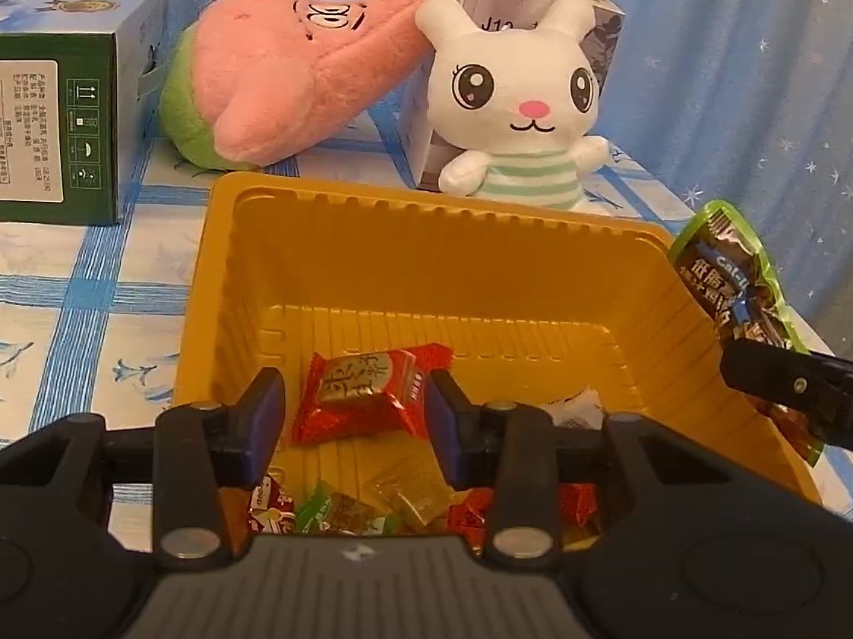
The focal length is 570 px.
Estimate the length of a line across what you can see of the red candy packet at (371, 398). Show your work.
True size ~ 3.6 cm
Endpoints: (369, 353), (373, 434)
Apparent size = sqrt((373 - 369)**2 + (434 - 353)**2) = 81 px
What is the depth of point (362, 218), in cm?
28.6
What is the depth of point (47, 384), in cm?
23.6
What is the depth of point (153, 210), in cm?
36.7
